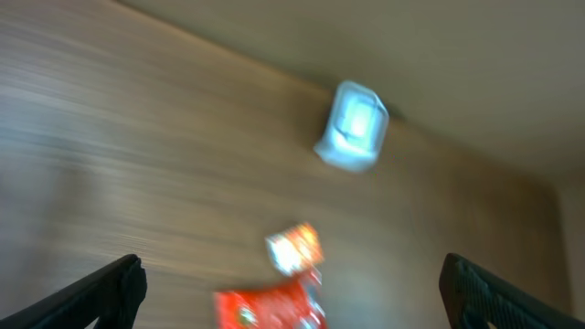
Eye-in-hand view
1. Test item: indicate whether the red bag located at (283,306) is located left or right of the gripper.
Left.
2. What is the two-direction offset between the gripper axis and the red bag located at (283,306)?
Left: 0.5 in, then down: 11.9 in.
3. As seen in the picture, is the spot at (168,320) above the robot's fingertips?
No.
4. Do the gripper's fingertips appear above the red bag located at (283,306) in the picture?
Yes.
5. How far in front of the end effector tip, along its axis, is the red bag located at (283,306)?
8.9 in.
